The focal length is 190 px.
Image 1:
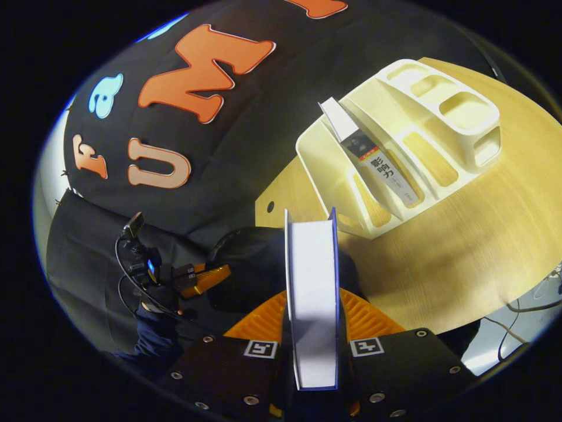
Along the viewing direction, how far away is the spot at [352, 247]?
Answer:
around 396 mm
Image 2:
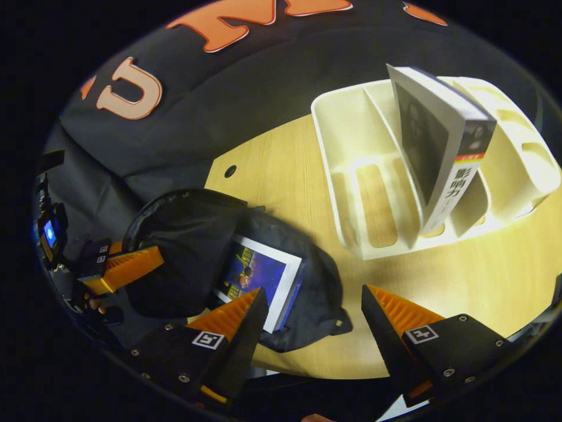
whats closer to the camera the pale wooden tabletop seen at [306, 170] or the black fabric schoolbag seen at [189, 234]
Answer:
the black fabric schoolbag
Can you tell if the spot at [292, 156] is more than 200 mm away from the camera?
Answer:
yes
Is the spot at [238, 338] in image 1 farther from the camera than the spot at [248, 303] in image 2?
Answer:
no
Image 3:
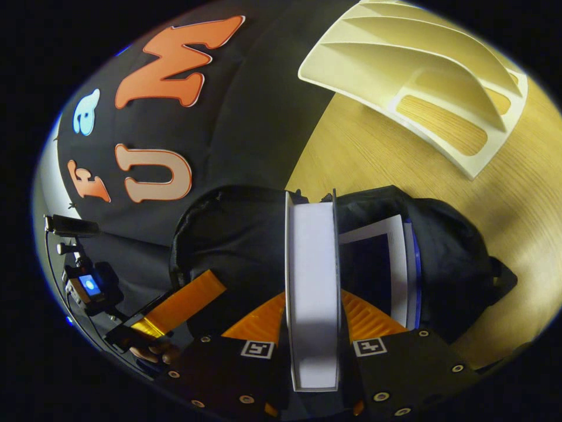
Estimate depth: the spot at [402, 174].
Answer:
around 231 mm
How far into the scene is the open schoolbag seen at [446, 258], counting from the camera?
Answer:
around 130 mm
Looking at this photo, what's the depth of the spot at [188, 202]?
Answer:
around 710 mm
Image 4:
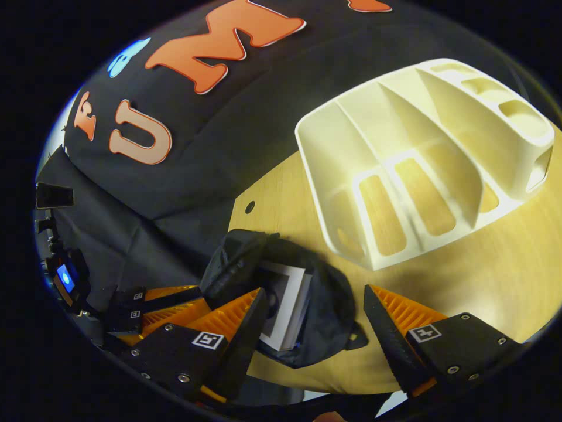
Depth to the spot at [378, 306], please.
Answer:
around 97 mm
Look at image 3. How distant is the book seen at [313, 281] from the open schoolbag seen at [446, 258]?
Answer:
around 148 mm
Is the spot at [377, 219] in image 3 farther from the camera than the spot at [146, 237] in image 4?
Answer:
no
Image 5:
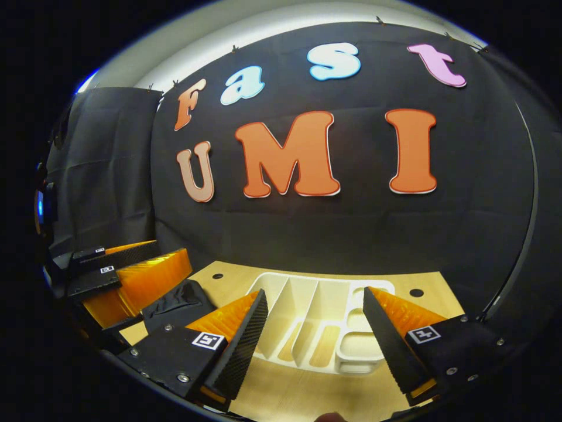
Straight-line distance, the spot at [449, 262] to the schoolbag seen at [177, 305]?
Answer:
around 948 mm
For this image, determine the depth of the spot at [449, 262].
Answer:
around 452 mm
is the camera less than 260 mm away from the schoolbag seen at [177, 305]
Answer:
no
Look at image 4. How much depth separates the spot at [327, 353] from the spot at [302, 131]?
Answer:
around 83 mm
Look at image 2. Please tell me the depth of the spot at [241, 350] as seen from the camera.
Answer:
around 71 mm
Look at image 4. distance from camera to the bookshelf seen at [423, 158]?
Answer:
around 256 mm
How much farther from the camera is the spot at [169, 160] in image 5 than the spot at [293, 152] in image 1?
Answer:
170 mm
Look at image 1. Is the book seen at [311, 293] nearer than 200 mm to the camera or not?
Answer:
yes
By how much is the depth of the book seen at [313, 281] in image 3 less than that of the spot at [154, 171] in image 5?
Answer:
880 mm
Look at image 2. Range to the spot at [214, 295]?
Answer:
around 366 mm
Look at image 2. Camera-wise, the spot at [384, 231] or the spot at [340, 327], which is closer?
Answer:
the spot at [340, 327]
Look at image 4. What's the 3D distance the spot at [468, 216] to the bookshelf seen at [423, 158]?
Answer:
around 152 mm
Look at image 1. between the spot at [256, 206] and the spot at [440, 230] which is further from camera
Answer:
the spot at [256, 206]
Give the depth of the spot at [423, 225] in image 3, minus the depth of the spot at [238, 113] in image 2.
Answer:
-338 mm
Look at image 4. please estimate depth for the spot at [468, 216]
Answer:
around 163 mm
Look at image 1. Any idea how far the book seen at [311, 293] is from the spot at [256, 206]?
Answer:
around 857 mm
